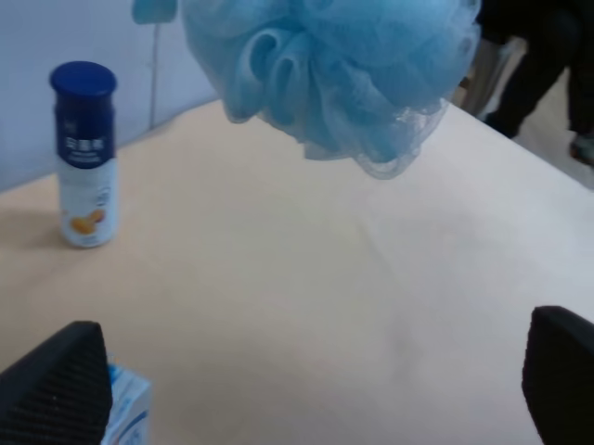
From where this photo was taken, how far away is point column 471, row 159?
I'd say 82.1 centimetres.

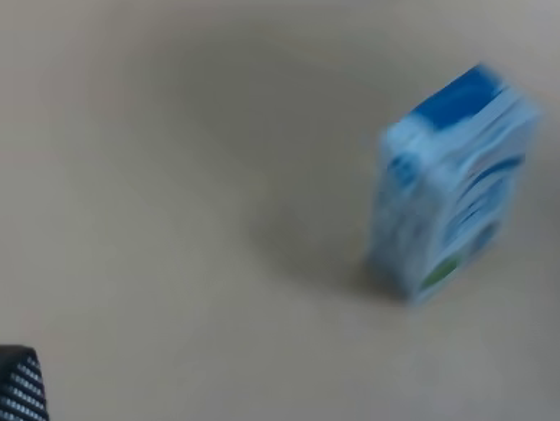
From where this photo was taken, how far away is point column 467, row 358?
I'd say 43.5 centimetres.

